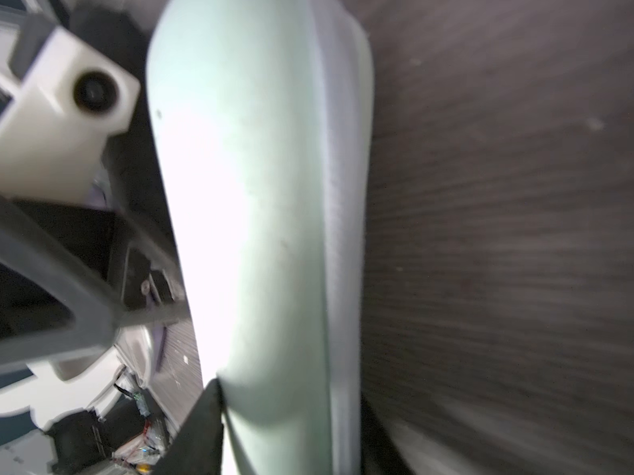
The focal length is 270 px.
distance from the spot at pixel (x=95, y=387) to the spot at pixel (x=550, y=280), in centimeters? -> 91.2 cm
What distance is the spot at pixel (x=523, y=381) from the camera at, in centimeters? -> 7.0 cm
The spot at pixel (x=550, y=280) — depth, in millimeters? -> 62 mm
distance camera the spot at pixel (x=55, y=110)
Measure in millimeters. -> 112 mm
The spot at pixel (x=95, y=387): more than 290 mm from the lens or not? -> yes
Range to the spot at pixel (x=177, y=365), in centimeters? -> 28.5 cm
